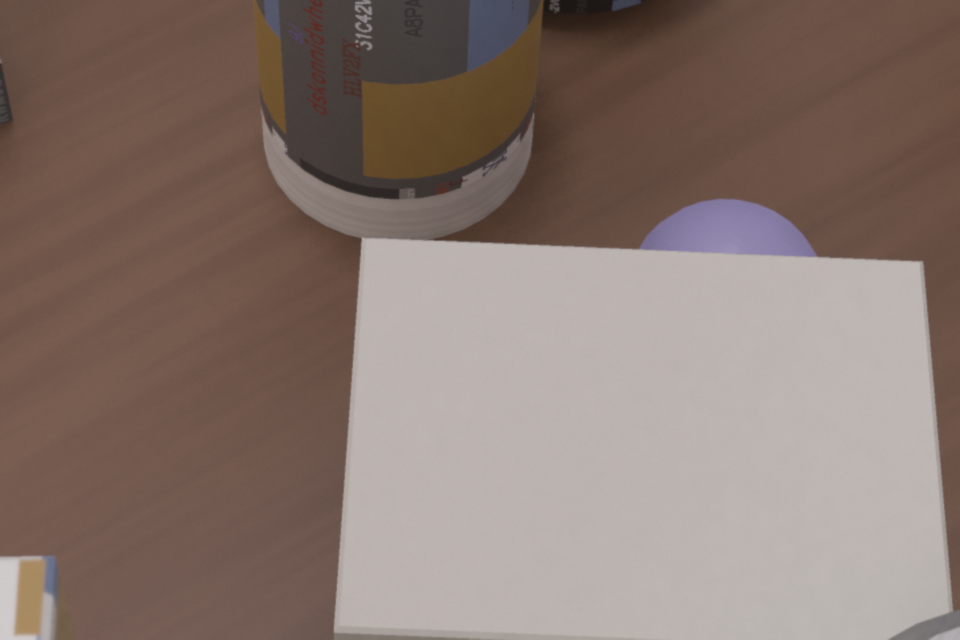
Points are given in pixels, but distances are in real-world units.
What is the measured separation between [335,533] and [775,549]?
109 mm

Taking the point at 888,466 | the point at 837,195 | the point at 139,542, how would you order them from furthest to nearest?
1. the point at 837,195
2. the point at 139,542
3. the point at 888,466

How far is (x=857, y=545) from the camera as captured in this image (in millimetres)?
388

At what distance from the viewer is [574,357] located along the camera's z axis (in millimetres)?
406

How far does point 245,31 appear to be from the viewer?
535mm

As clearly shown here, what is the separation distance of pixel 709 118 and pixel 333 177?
88 millimetres

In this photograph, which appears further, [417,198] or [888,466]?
[417,198]

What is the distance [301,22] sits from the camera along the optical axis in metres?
0.46

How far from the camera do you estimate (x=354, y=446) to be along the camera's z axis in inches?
15.55

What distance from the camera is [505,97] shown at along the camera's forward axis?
480 millimetres

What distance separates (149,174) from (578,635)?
17.8 cm

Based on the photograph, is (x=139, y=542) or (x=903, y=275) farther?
(x=139, y=542)

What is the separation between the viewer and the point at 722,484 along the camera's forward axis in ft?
1.29

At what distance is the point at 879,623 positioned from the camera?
380 millimetres

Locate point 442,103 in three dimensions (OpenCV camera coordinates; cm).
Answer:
(-0.7, -4.2, 46.8)

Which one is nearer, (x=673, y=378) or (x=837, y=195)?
(x=673, y=378)

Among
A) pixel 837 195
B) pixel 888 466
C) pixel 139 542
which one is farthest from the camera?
pixel 837 195

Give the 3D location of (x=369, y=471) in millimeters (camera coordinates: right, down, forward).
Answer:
(-18, 24, 392)

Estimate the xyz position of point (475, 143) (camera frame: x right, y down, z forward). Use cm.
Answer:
(-0.1, -3.5, 48.4)

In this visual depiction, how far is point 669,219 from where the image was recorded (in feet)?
1.54

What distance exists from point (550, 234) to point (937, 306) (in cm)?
8.1

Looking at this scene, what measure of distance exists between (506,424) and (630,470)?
0.02 m

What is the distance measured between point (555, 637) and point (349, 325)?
130 mm
